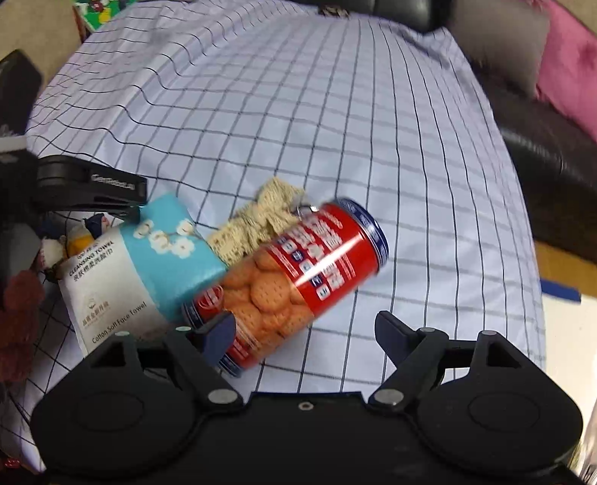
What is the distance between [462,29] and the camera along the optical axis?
58.7 centimetres

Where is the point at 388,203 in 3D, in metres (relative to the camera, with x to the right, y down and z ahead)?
(0.095, -0.041, 0.287)

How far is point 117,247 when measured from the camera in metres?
0.203

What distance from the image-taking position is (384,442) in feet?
0.139

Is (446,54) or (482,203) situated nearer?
(482,203)

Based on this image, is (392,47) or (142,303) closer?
(142,303)

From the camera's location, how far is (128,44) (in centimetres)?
43.7

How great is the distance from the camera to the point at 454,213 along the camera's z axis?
0.285 metres

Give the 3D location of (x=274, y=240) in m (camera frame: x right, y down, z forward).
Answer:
(-0.017, -0.001, 0.210)

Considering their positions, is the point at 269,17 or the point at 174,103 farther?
the point at 269,17

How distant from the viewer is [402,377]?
0.062 meters

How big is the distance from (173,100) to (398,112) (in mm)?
324

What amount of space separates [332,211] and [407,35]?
766mm

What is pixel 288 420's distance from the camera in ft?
0.165

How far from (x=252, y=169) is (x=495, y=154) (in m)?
0.435

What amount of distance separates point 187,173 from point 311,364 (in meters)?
0.237

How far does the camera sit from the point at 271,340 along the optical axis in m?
0.184
